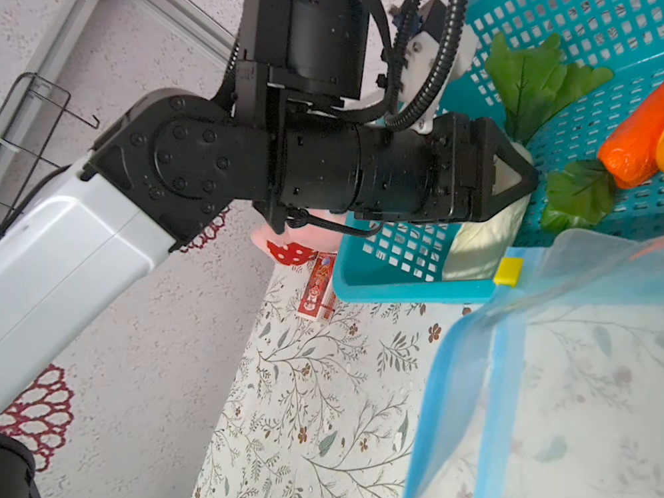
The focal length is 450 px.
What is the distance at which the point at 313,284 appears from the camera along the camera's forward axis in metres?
0.591

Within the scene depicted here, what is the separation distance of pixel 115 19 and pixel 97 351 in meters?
0.448

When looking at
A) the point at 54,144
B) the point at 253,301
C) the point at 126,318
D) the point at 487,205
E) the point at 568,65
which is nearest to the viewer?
the point at 487,205

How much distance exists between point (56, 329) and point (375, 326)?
30.3cm

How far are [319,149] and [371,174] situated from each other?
1.41 inches

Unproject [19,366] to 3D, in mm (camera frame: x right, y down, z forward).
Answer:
(-152, 56, 246)

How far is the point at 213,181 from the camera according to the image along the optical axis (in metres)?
0.242

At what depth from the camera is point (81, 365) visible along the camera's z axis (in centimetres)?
68.6

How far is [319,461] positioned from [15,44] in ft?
2.077

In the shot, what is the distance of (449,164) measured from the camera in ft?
0.953

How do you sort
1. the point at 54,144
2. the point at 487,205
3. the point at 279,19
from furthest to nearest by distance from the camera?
1. the point at 54,144
2. the point at 487,205
3. the point at 279,19

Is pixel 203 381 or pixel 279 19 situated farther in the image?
pixel 203 381

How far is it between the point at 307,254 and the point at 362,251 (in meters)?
0.235

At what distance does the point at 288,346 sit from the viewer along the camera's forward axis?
61.8 cm

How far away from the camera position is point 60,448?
0.668 meters

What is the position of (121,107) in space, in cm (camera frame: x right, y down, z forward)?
(-29.8, -19.0, 72.8)

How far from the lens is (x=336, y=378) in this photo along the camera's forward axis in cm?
50.0

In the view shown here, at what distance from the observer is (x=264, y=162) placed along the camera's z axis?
24.9cm

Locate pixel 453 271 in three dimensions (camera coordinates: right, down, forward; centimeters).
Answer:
(10.4, 1.8, 36.7)

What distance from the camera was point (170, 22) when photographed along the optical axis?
2.508ft

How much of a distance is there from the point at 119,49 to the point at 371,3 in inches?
23.11

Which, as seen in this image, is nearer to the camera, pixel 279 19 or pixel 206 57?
pixel 279 19

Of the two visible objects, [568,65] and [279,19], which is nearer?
[279,19]
